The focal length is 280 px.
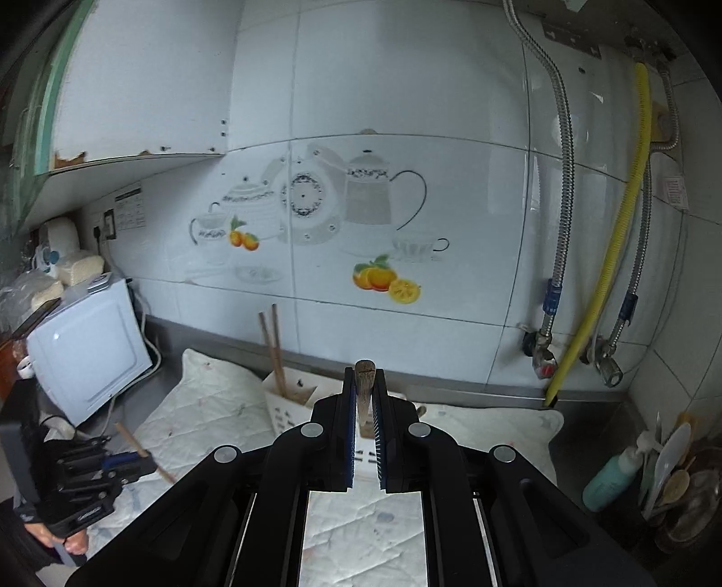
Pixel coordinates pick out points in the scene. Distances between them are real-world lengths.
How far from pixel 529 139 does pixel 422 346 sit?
34.1 centimetres

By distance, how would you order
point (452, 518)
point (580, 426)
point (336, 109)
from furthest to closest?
point (580, 426)
point (336, 109)
point (452, 518)

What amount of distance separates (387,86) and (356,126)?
74 mm

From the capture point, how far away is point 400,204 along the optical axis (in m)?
0.344

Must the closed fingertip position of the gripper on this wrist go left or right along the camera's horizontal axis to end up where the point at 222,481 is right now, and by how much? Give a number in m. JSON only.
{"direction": "left", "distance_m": 0.035}

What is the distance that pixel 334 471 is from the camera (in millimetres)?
66

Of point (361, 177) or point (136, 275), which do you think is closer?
point (361, 177)

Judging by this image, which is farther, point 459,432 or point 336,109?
point 459,432

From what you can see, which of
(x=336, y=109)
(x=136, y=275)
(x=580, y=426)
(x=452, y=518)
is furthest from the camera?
(x=136, y=275)

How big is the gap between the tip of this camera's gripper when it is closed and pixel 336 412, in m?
0.041

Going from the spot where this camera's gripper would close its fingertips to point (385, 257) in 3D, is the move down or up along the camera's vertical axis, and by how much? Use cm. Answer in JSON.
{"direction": "up", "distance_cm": 10.6}

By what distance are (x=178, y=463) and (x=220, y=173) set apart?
0.505 meters

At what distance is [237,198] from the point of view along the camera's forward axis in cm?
40.0

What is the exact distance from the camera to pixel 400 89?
277 mm

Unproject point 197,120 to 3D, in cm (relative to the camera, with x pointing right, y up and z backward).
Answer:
(-24.0, 27.5, -28.8)

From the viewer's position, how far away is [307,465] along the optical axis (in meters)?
0.067

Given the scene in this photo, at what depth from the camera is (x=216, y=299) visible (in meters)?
0.500

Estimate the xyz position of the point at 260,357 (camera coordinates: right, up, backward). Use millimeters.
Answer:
(-188, -94, -493)

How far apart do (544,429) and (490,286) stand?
282 mm

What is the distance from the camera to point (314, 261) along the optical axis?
41.1cm

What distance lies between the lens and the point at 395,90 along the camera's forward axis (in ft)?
0.917

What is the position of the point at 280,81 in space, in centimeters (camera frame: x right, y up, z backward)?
(-12.0, 34.0, -30.3)

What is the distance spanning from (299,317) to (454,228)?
282 millimetres

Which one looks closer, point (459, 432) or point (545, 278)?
point (545, 278)

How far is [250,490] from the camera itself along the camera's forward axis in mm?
61

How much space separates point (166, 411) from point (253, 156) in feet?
1.706

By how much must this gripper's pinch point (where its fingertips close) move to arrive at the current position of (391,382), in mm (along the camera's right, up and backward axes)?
(50, -85, -309)
